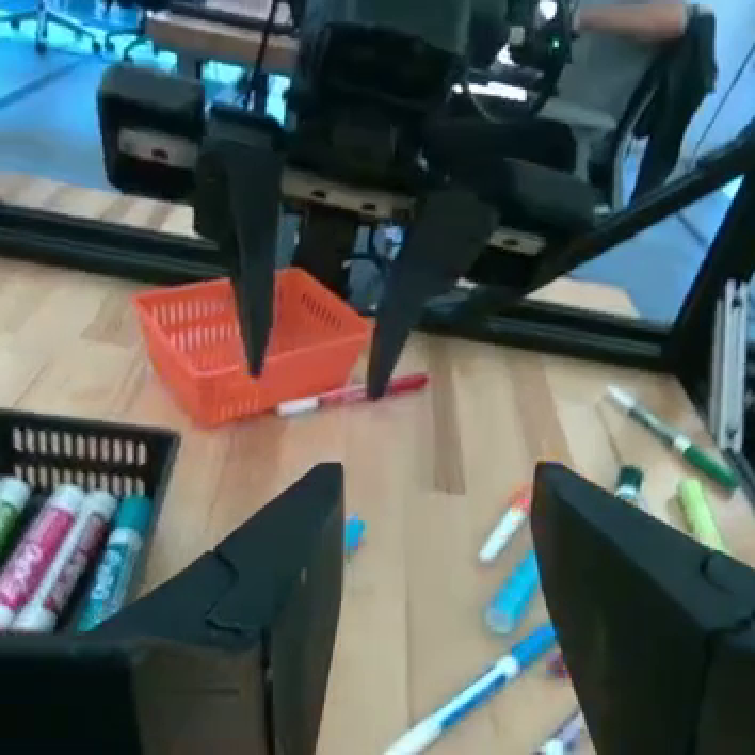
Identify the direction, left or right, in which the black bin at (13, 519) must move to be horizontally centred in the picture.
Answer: Right
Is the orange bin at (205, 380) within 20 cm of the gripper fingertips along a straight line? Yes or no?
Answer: No
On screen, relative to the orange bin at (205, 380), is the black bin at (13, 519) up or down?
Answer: Down
